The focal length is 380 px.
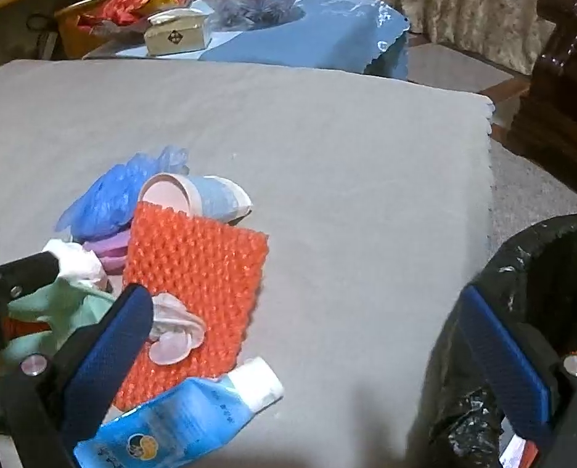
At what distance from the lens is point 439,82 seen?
5.242ft

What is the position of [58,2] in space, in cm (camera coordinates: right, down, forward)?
(-101.9, -94.9, 117.7)

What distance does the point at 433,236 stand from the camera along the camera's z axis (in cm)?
29.5

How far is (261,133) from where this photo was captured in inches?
16.44

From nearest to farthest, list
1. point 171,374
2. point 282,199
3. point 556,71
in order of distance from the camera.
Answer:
point 171,374
point 282,199
point 556,71

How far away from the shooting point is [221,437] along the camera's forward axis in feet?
0.617

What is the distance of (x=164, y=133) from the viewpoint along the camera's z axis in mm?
435

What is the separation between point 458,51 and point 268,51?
1809 millimetres

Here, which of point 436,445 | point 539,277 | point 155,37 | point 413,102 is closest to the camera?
point 436,445

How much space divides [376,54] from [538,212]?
677 millimetres

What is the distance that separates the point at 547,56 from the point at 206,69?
108.5cm

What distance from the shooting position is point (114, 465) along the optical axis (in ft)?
0.533

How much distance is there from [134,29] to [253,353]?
2.336 feet

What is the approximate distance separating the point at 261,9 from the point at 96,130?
45.0cm

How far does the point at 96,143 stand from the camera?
434 mm

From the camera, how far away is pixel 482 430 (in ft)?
0.470

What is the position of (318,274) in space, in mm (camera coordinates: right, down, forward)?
(22, 30, 279)

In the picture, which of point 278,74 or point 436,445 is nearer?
point 436,445

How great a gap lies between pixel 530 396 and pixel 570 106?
4.083 feet

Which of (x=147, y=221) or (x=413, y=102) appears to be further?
(x=413, y=102)

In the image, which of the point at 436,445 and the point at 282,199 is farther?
the point at 282,199

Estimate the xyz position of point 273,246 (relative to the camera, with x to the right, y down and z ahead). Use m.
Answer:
(-0.012, 0.010, 0.300)

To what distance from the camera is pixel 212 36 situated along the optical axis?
70.2 centimetres
